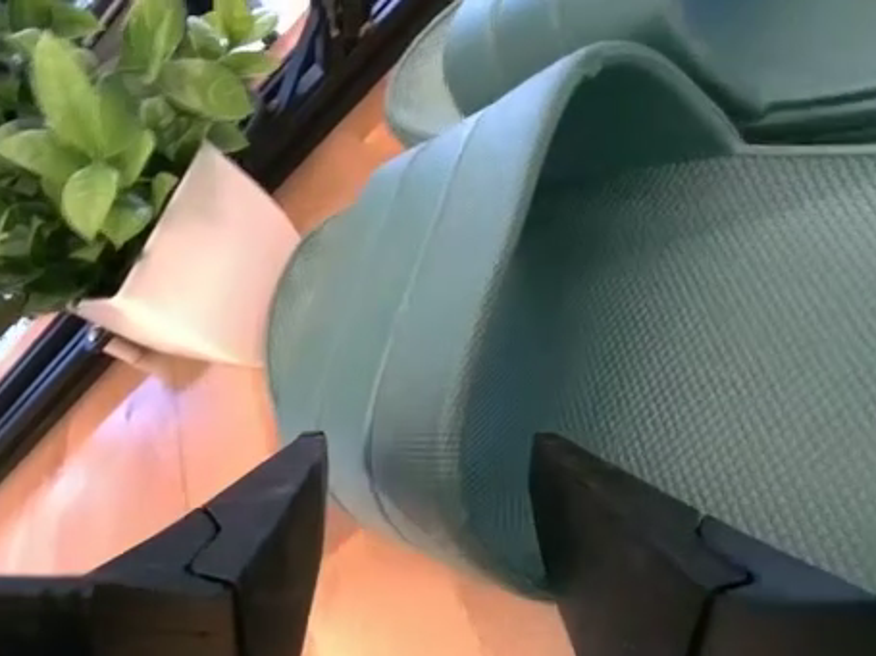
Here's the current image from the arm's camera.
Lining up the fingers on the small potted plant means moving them 11.2 cm to the left and 3.4 cm up.
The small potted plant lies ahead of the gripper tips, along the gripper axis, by 8.7 cm.
